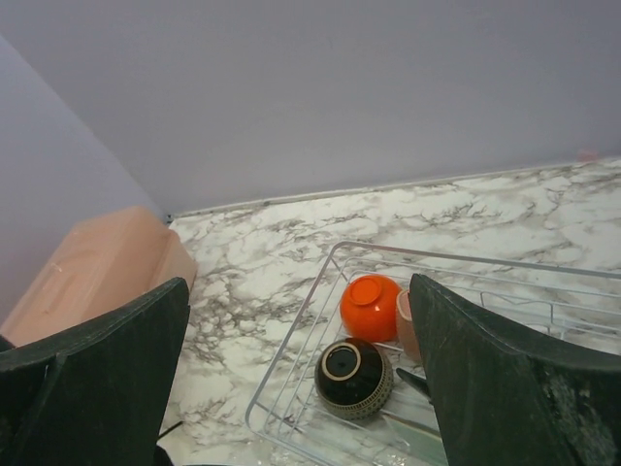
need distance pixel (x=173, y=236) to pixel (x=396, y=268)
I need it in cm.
That's roughly 46.5 centimeters.
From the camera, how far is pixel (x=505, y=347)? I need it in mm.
Pixel (x=505, y=347) sits about 78 millimeters away.
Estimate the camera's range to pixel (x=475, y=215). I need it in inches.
Pixel (x=475, y=215) sits about 27.6 inches away.
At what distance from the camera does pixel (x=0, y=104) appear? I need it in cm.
Looks like 77.9 centimeters.
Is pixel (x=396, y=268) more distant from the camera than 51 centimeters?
yes
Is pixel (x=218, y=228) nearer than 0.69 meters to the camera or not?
no
